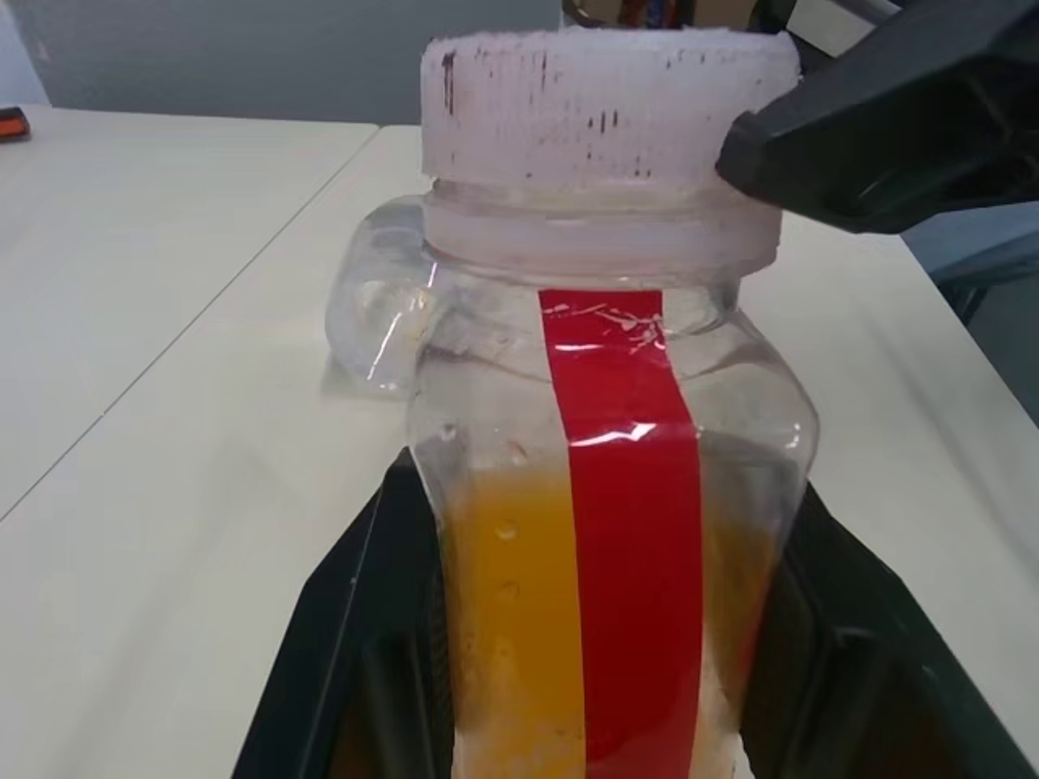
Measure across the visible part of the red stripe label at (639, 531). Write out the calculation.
Physical size: about 1.1 cm
Endpoints: (577, 538), (699, 526)
Apparent size = sqrt((699 - 577)^2 + (538 - 526)^2) = 123 px
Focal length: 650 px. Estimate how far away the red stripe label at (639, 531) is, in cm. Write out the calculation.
Distance = focal length * physical size / apparent size = 650 * 1.1 / 123 = 5.8 cm
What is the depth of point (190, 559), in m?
0.212
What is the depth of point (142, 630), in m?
0.192
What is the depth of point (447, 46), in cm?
6.4
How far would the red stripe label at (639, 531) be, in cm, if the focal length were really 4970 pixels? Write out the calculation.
Distance = focal length * physical size / apparent size = 4970 * 1.1 / 123 = 44.4 cm
